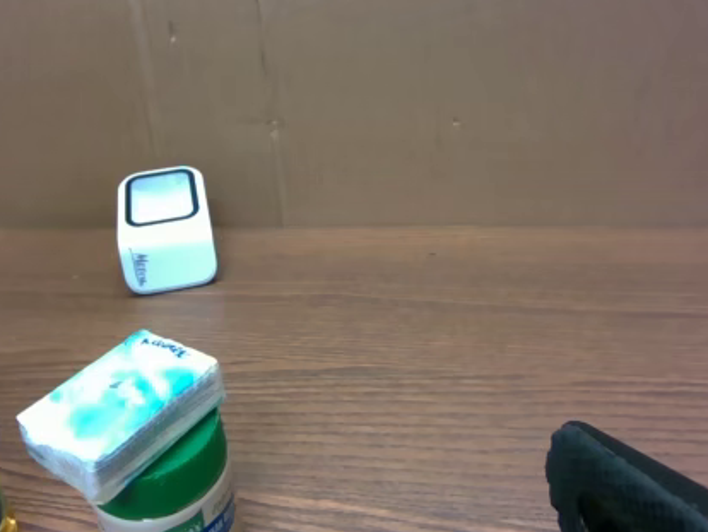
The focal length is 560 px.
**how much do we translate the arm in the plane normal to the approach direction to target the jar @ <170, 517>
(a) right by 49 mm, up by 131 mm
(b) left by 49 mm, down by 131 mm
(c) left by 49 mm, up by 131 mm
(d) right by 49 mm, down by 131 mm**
(b)

